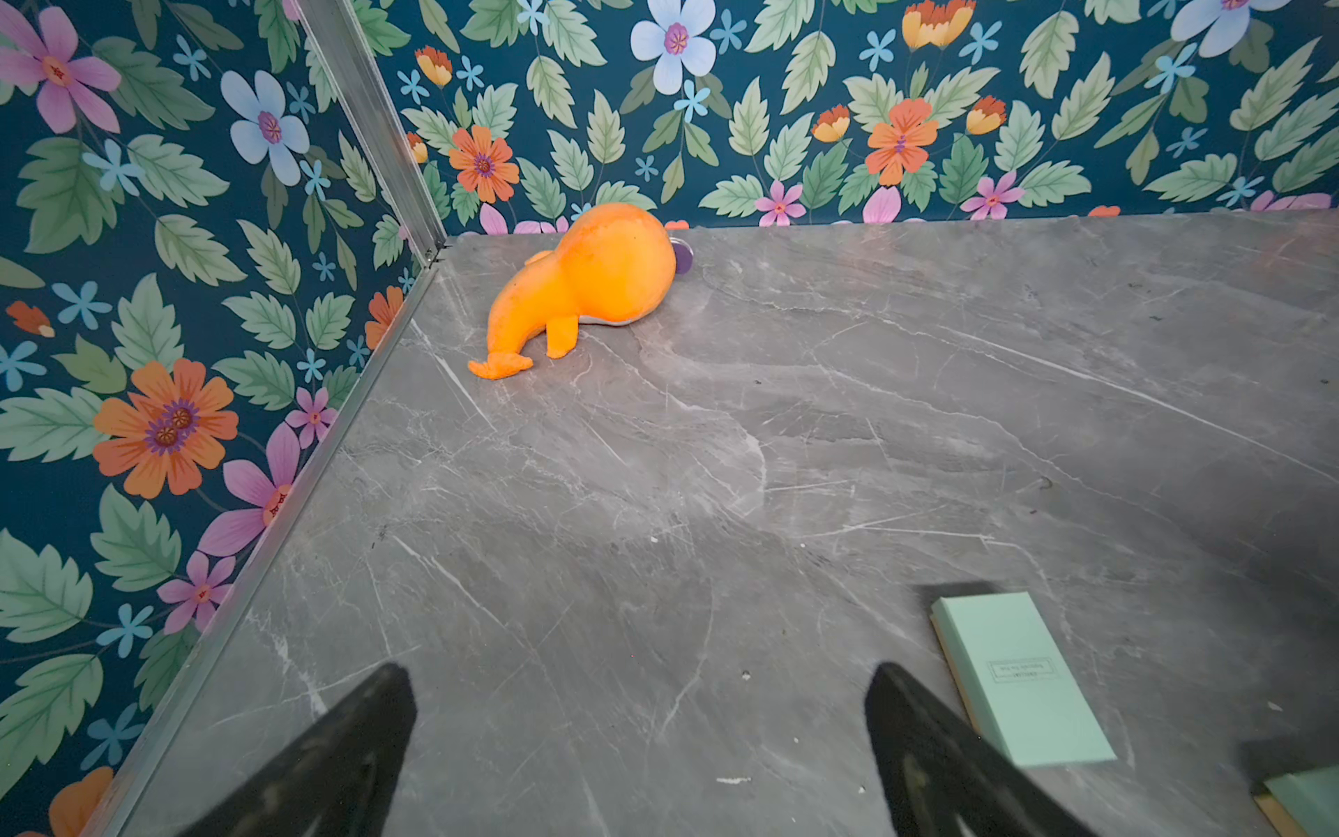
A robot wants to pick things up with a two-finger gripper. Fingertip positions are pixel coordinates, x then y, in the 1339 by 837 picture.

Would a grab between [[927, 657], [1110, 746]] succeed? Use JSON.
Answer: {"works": true}

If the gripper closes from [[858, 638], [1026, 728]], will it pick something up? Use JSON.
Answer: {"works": false, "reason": "finger_hits_object"}

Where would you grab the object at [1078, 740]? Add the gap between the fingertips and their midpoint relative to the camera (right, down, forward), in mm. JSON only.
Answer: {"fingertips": [[928, 688], [1087, 689]], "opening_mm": 86, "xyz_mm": [206, 144, 270]}

